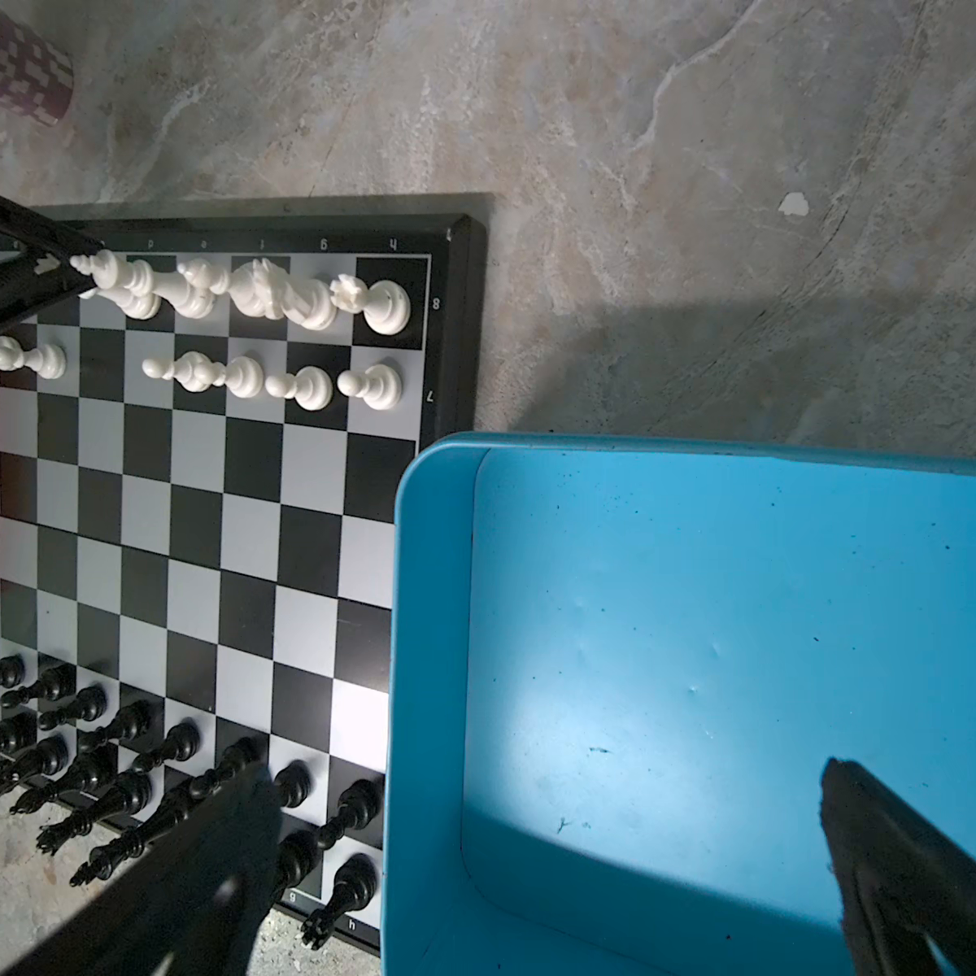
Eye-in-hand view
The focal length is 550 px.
end effector tip to the blue tray at x=757, y=633 distance: 12 cm
